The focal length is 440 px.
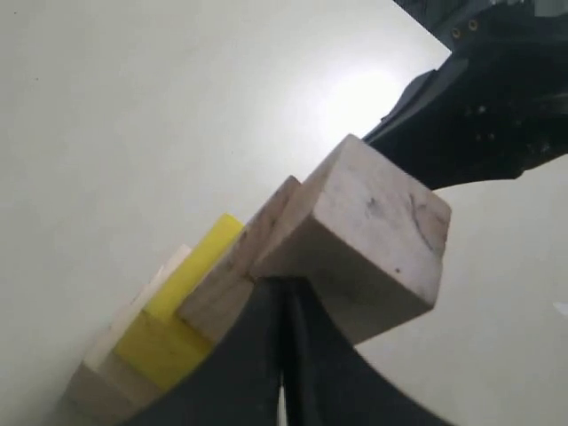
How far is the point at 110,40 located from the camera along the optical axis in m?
0.404

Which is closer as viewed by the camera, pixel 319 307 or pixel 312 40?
pixel 319 307

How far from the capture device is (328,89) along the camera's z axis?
0.533 m

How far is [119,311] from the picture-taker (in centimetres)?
29.0

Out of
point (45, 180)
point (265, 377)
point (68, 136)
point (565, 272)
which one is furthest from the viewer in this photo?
point (565, 272)

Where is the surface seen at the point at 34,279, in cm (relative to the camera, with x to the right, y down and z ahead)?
(-15.6, 5.4, 27.7)

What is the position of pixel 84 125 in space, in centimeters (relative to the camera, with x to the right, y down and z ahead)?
(-15.6, -5.4, 34.8)

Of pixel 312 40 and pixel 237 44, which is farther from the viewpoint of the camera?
pixel 312 40

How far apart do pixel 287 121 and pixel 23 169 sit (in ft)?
0.825

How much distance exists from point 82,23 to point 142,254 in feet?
0.748

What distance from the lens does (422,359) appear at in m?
0.391

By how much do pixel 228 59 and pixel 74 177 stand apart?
0.220 metres

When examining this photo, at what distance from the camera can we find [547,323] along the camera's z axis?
19.76 inches

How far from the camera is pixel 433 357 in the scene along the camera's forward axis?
0.398 metres

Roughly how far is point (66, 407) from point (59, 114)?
0.690 ft

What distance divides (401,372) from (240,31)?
15.48 inches

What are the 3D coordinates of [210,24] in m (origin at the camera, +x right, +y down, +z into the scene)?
(-0.079, -0.187, 0.487)

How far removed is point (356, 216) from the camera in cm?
11.0

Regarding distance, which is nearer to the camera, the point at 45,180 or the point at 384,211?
the point at 384,211

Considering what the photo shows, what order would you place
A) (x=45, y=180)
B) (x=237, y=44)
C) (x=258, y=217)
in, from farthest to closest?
(x=237, y=44) → (x=45, y=180) → (x=258, y=217)

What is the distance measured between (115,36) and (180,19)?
8.3cm

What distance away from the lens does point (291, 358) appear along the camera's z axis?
0.299 ft

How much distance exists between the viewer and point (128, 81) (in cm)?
39.0
